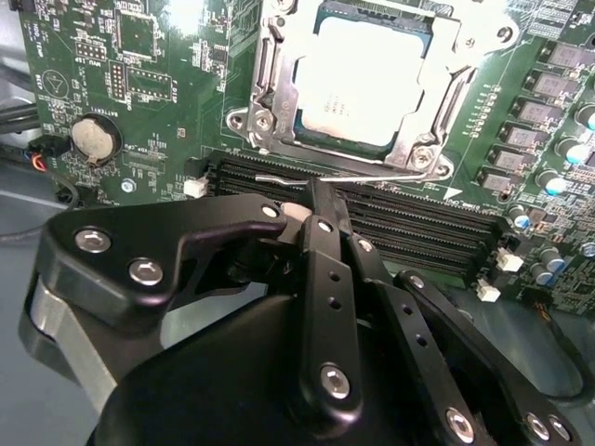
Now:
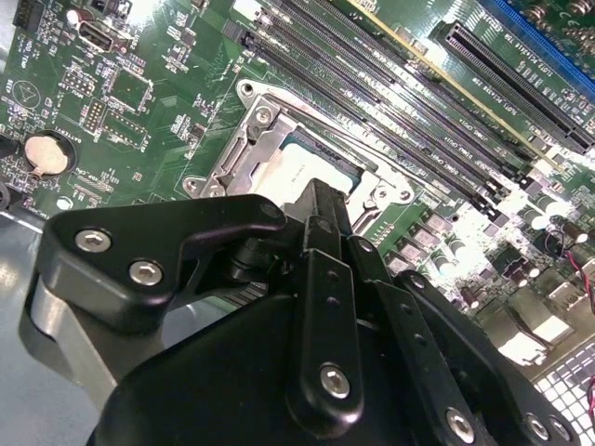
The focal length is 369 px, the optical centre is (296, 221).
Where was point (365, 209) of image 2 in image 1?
[452, 75]
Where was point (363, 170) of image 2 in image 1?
[432, 19]
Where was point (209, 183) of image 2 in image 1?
[252, 110]
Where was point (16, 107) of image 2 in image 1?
[53, 101]
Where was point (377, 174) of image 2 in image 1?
[455, 17]
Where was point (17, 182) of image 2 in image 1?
[84, 178]
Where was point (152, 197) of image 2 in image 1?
[204, 150]
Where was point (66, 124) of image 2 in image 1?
[98, 100]
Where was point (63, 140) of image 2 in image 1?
[101, 119]
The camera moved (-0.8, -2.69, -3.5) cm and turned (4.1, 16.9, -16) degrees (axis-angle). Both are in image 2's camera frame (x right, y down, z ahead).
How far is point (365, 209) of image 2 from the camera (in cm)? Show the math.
In image 1: (452, 75)
Lens distortion: small
Without the rotation = (452, 75) rotated by (-4.1, -16.9, 16) degrees = (361, 144)
Parallax in y = 144 - 209 = -65 px
Pixels from centre = 144 - 221 = -77 px
Depth = (focal length × move down - pixels from centre × move ahead) / parallax = (369 × (-2.69) - (-77) × (-3.5)) / (-65) = (-992.61 - 269.5) / (-65) = -1262.11 / (-65) = 19.4 cm
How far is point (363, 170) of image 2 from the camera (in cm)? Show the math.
In image 1: (432, 19)
Lens distortion: small
Without the rotation = (432, 19) rotated by (-4.1, -16.9, 16) degrees = (357, 91)
Parallax in y = 91 - 170 = -79 px
Pixels from centre = 91 - 221 = -130 px
Depth = (focal length × move down - pixels from centre × move ahead) / parallax = (369 × (-2.69) - (-130) × (-3.5)) / (-79) = (-992.61 - 455) / (-79) = -1447.61 / (-79) = 18.3 cm
